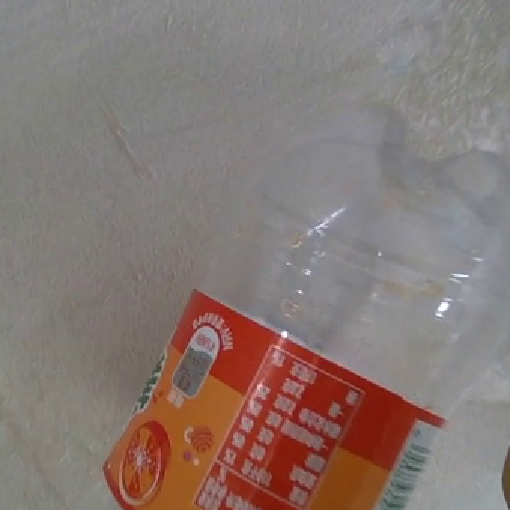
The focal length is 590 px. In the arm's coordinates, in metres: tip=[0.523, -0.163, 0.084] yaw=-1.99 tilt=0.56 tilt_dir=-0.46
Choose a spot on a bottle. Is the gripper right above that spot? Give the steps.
Bottle: at (300, 440)
Going straight down, the gripper lands at: (207, 447)
Error right in the image ≈ 0.015 m
Error up in the image ≈ 0.001 m
Image right, in the arm's axes = (cos(yaw), sin(yaw)) = (cos(-1.99), sin(-1.99)) = (-0.407, -0.913)
Image up, in the arm's axes = (-sin(yaw), cos(yaw)) = (0.913, -0.407)
Move = error right × image right + error up × image up = 0.015 × (-0.407, -0.913) + 0.001 × (0.913, -0.407) = (-0.005, -0.014) m
Target = tip + move = (0.523, -0.163) + (-0.005, -0.014) = (0.518, -0.177) m
Distance to move = √((-0.005)² + (-0.014)²) = 0.015 m
Lined up (within 0.02 m)? 0.015 < 0.02, so yes
